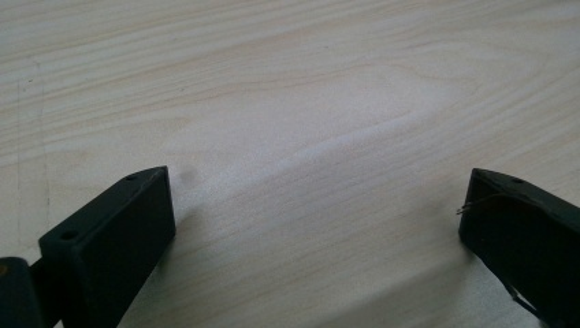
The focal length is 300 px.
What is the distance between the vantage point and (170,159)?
0.113m

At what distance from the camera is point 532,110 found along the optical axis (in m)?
0.122

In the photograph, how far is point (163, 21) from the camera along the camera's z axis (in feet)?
0.477

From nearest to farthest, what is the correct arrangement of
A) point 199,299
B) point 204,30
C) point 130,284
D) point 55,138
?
1. point 130,284
2. point 199,299
3. point 55,138
4. point 204,30

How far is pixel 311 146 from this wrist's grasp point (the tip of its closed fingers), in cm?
1.4

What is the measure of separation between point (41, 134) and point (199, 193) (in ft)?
0.233

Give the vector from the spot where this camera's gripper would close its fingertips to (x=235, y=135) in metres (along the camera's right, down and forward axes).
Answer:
(-0.031, -0.019, 0.004)

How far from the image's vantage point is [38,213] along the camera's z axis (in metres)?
0.105

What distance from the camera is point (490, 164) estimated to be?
11.2 centimetres

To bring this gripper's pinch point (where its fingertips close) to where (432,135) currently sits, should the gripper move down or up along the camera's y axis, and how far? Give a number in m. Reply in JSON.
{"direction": "up", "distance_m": 0.019}

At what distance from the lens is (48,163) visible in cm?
11.3

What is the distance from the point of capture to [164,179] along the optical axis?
0.082 meters

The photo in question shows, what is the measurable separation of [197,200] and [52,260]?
0.053 metres

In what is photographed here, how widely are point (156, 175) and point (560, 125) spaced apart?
0.152 metres

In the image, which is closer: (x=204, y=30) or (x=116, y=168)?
(x=116, y=168)

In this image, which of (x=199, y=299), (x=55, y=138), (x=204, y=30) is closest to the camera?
(x=199, y=299)

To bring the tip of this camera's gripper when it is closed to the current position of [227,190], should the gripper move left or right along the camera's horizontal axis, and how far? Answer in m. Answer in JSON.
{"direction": "left", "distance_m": 0.032}

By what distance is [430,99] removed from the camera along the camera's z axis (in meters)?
0.125

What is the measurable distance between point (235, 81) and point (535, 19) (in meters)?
0.149

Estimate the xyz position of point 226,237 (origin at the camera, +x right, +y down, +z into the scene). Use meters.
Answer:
(-0.022, 0.025, 0.101)

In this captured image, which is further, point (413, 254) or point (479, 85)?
point (479, 85)

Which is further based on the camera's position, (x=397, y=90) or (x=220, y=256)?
(x=397, y=90)

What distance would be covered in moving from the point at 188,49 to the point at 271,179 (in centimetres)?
7.6

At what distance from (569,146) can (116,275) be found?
15.8 centimetres

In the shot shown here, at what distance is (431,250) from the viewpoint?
0.100 meters

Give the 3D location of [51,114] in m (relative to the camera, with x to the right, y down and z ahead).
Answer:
(-0.099, -0.021, 0.122)

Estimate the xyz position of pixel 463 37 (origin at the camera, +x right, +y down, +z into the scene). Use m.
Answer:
(0.082, -0.060, 0.140)
